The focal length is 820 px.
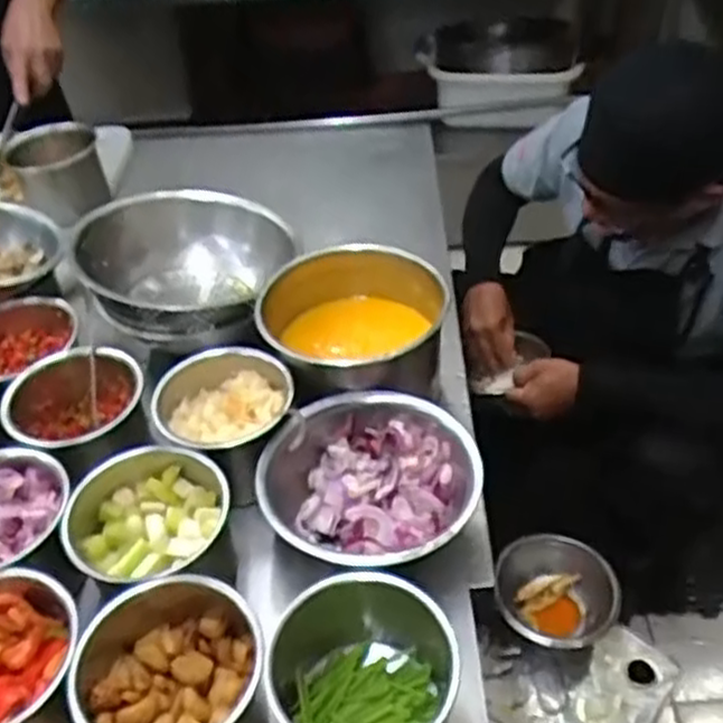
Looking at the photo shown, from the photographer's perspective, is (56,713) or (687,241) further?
(687,241)

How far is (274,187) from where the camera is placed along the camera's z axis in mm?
1277

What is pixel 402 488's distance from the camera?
69.8cm

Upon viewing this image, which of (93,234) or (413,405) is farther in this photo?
(93,234)

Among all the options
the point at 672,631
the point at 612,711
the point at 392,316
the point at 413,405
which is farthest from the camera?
the point at 672,631

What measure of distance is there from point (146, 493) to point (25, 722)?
0.638ft

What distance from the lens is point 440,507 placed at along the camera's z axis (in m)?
0.690

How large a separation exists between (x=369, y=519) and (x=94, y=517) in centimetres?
22.4

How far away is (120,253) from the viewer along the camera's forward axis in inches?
34.96

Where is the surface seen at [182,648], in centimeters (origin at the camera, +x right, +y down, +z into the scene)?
(-12.7, 20.4, 58.1)

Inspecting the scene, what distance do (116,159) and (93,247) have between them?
425 mm

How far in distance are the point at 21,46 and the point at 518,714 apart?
3.845ft

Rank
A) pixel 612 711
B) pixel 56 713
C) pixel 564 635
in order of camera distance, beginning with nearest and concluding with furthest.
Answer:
pixel 56 713 < pixel 612 711 < pixel 564 635

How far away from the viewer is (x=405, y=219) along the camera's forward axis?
1252 mm

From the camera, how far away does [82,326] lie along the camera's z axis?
0.795 m

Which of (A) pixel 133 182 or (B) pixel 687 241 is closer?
(B) pixel 687 241

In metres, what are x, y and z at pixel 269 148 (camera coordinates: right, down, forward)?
(-0.139, -0.320, 1.226)

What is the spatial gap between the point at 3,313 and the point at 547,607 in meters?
0.833

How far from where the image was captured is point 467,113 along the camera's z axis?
2.185 metres

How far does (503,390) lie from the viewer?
119.8cm

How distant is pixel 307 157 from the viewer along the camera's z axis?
1.216 meters

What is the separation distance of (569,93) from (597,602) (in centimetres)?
143.1

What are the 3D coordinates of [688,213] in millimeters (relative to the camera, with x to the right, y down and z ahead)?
(419, -190, 1044)
